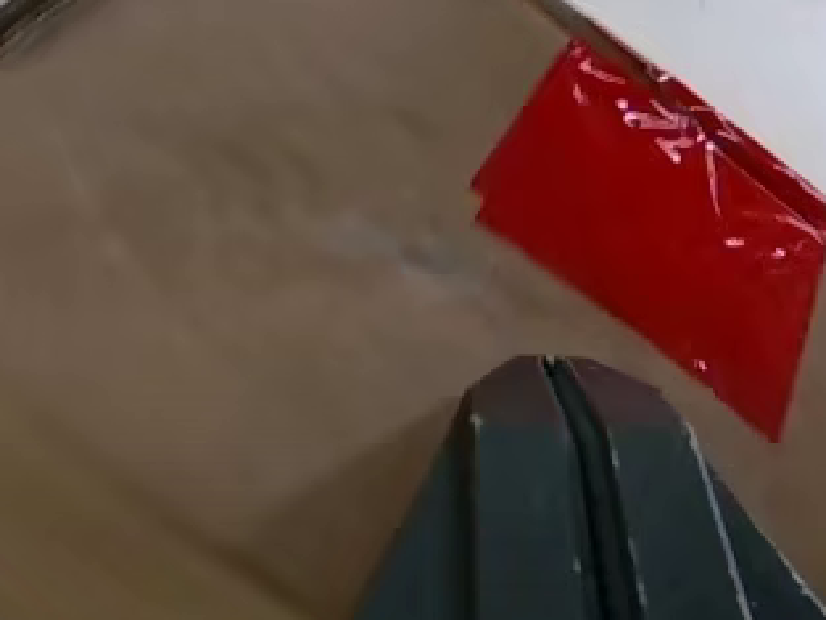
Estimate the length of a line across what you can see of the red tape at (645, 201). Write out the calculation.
Real span ≈ 4.4 cm
Edge pixels: (524, 111), (810, 324)
Span in pixels = √((810 − 524)² + (324 − 111)²) = 357 px
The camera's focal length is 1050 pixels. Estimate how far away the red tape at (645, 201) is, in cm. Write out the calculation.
Depth = focal length × real span ÷ span in pixels = 1050 × 4.4 ÷ 357 = 12.9 cm
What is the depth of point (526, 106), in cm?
12.8
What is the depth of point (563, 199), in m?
0.122
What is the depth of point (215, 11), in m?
0.115
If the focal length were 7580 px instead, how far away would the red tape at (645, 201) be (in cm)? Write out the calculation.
Depth = focal length × real span ÷ span in pixels = 7580 × 4.4 ÷ 357 = 93.4 cm
